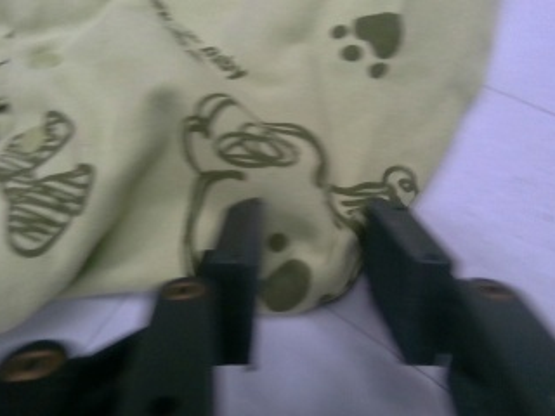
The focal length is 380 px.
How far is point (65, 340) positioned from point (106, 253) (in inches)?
0.98

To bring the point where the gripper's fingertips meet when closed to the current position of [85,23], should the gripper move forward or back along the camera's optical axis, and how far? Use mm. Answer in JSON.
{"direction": "forward", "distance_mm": 32}

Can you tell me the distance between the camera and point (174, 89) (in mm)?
99

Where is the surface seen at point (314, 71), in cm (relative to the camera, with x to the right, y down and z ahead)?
(1.2, -4.2, 11.7)

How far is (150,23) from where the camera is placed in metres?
0.12

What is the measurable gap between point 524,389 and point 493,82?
0.367ft

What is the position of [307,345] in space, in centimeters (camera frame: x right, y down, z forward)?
(0.8, 3.8, 10.3)

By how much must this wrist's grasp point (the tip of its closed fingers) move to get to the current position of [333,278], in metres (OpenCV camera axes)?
(0.004, 0.010, -0.025)

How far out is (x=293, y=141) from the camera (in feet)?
0.33

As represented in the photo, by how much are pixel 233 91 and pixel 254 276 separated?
6.0cm

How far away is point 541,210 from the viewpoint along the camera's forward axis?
0.11 m

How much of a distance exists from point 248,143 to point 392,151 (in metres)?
0.04

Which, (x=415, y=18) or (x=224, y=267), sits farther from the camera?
(x=415, y=18)

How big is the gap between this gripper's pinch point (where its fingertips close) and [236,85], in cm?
4.8

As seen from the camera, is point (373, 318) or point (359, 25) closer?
point (373, 318)

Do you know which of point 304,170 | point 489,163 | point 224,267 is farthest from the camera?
point 489,163

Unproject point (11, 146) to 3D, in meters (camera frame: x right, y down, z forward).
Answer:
(-0.077, -0.018, 0.108)

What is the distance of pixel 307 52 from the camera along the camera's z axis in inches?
4.82

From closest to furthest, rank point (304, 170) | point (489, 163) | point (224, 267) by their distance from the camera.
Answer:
point (224, 267) → point (304, 170) → point (489, 163)

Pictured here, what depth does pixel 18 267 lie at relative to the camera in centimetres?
9.0

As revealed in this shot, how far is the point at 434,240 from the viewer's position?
0.246 feet

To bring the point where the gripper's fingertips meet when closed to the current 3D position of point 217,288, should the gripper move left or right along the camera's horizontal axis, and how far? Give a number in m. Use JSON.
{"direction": "left", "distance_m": 0.020}

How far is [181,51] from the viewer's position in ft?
0.36

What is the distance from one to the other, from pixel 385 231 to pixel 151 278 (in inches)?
2.31

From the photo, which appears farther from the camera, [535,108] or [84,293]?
[535,108]

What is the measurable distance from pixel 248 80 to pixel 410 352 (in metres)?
0.09

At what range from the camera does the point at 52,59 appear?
0.12 m
